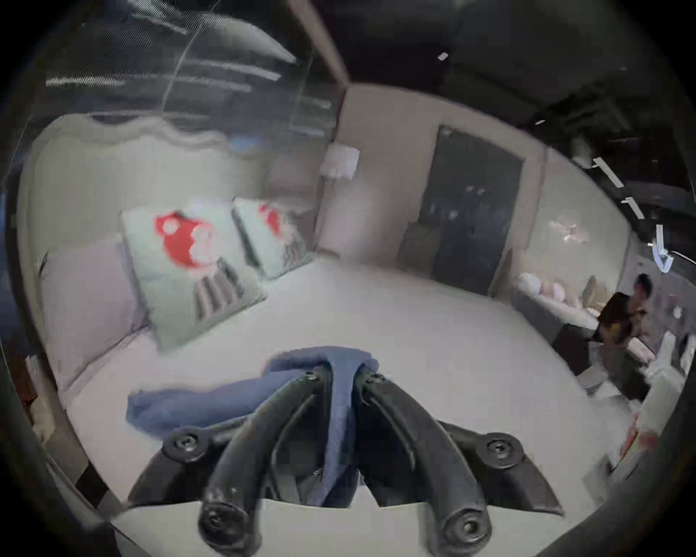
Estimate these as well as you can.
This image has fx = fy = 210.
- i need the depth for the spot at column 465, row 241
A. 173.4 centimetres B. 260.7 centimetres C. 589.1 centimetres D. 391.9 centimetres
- B
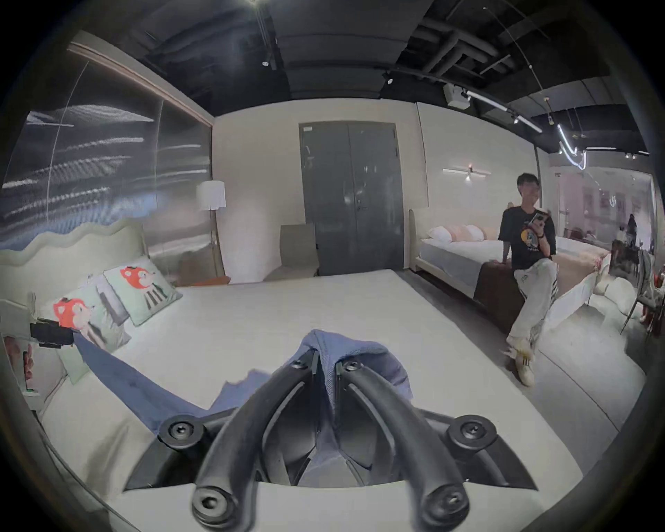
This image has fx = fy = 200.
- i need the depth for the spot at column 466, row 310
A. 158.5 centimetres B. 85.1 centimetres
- A
